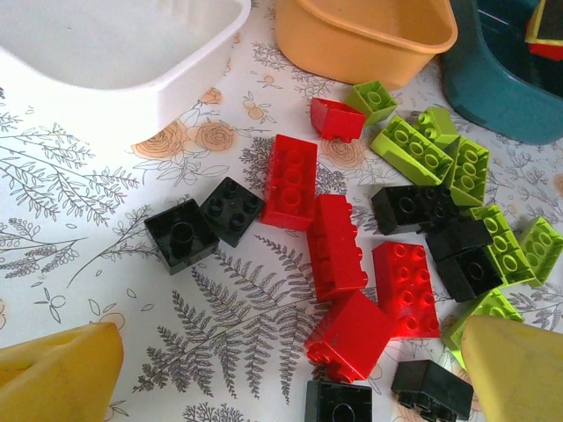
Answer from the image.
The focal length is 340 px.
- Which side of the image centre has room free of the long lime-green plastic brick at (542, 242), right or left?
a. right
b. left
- b
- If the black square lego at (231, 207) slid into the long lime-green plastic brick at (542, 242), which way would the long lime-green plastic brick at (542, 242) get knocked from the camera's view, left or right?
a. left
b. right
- b
